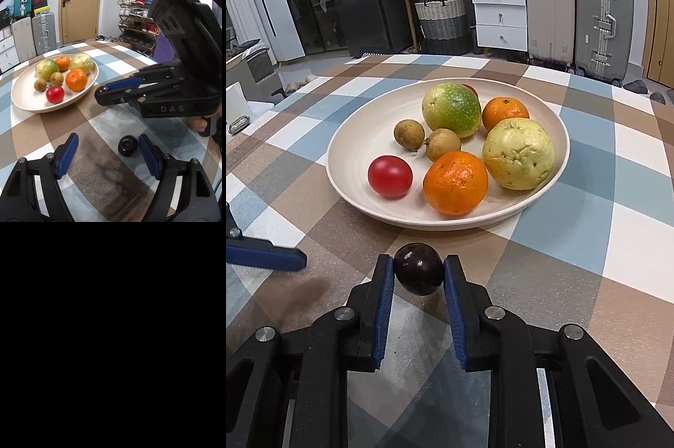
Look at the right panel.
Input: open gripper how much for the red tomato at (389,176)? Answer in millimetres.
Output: 33 mm.
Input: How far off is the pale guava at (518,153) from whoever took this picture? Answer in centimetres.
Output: 14.3 cm.
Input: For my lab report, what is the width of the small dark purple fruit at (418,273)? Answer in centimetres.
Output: 2.2 cm.
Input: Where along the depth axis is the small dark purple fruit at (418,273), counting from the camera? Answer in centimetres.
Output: 11.4 cm.
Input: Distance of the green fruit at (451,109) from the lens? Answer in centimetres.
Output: 19.3 cm.
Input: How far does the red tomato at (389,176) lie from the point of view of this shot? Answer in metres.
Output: 0.174 m.
